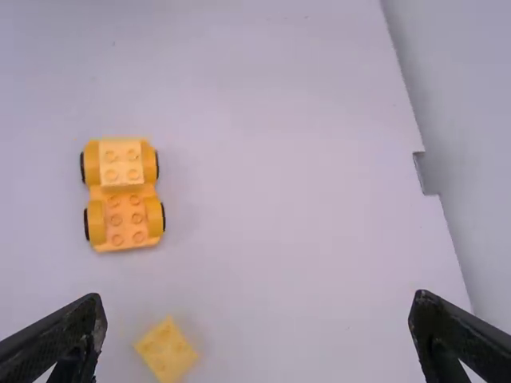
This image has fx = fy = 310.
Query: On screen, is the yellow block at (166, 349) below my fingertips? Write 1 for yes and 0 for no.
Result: 1
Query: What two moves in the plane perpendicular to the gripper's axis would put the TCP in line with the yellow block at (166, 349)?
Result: left 0.072 metres, then down 0.142 metres
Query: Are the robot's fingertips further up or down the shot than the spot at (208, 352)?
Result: up
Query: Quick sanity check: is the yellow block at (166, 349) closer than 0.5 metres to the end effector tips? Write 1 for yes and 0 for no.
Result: 1
